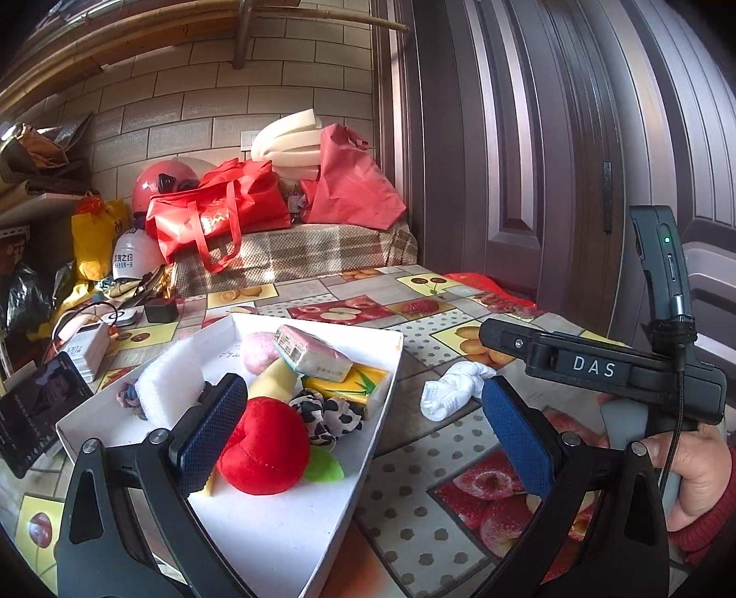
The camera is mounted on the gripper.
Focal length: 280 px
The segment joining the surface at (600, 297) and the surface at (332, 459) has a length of 0.57 m.
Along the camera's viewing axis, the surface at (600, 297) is 0.42 m out.
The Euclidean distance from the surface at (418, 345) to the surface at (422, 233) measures 0.61 m.
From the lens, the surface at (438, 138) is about 0.82 m away.
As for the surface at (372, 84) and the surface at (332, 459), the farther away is the surface at (372, 84).
